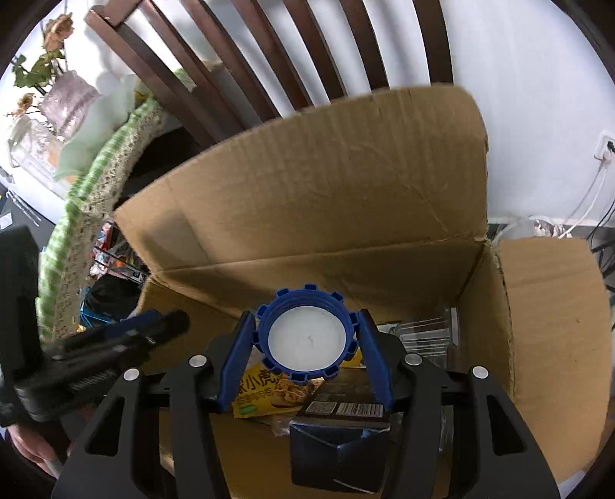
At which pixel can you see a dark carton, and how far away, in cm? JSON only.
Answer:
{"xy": [337, 440], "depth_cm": 10.8}

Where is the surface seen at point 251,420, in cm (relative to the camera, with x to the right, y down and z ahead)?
(-7.3, 22.5, 25.5)

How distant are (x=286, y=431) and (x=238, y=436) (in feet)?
0.18

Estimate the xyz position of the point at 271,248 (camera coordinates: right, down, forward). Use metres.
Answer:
(-0.022, -0.004, 0.148)

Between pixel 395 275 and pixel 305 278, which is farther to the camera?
pixel 305 278

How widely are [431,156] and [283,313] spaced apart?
0.11 meters

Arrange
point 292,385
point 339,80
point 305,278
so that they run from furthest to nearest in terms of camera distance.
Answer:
1. point 292,385
2. point 339,80
3. point 305,278

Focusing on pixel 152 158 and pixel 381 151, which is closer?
pixel 381 151

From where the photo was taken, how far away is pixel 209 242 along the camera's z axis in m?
0.16

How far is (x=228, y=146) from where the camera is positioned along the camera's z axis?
111mm

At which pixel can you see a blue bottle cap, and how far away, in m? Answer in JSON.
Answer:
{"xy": [305, 336], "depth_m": 0.114}

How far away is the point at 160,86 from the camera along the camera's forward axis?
8.61 inches

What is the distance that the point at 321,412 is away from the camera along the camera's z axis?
128 mm

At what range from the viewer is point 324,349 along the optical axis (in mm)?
109

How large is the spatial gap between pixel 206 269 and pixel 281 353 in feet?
0.35

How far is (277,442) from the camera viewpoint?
7.55 inches

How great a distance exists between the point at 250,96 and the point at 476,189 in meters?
0.27

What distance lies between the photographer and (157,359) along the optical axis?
0.20 m

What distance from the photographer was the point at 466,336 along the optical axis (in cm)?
13.3
